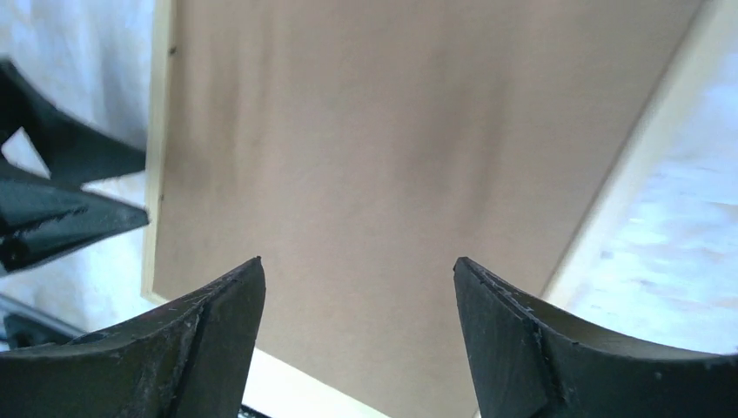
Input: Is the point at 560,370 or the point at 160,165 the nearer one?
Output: The point at 560,370.
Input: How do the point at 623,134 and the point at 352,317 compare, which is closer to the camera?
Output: The point at 623,134.
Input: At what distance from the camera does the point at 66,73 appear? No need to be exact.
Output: 33 cm.
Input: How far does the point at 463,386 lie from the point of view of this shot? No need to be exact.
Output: 29 cm.
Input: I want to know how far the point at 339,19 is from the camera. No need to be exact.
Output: 24 cm.
